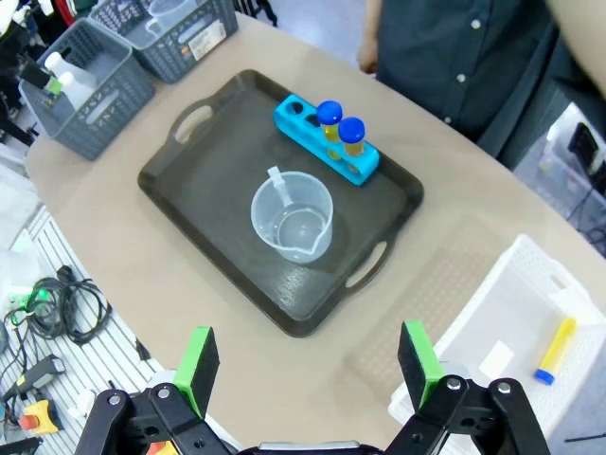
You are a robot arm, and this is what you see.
camera proximity the spot at pixel x=21, y=115 vs the spot at pixel x=20, y=131 ... The spot at pixel x=20, y=131
the spot at pixel x=574, y=332 observed depth ... 39 centimeters
lens-to-spot at pixel x=246, y=361 distance ... 47 centimeters
depth of the spot at pixel x=240, y=375 ... 46 centimeters
the spot at pixel x=306, y=266 depth value ... 49 centimeters
depth reading for the spot at pixel x=359, y=361 ... 45 centimeters
